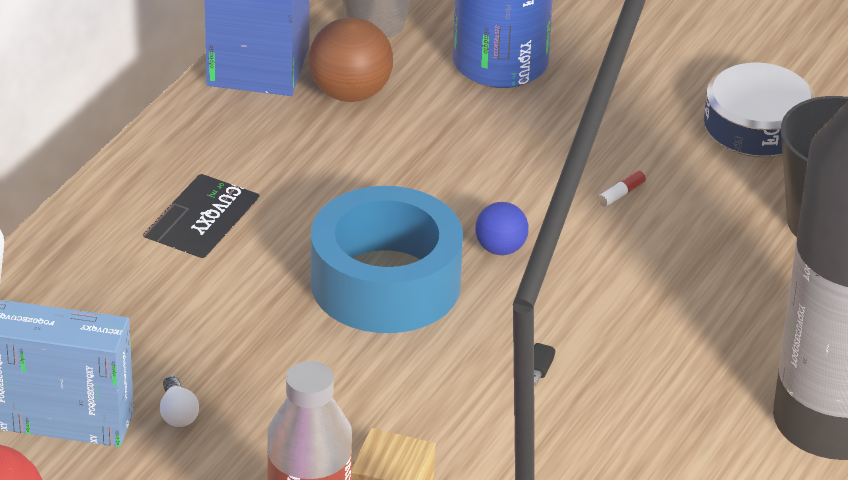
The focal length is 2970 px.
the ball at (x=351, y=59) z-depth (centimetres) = 231
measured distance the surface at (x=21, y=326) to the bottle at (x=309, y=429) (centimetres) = 24
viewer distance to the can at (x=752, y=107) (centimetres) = 231
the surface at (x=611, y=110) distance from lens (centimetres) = 236
